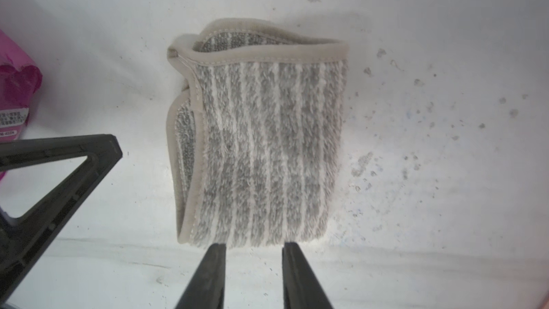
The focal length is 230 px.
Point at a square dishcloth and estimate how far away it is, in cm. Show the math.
Location: (264, 146)
Edge pixels: (254, 246), (258, 20)
Size in the image = sqrt((258 - 254)**2 + (246 - 20)**2) = 226 px
True size ~ 15.5 cm
Distance from the camera = focal length * true size / size in the image = 230 * 15.5 / 226 = 15.8 cm
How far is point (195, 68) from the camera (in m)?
0.168
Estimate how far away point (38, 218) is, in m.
0.107
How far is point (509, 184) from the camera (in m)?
0.154
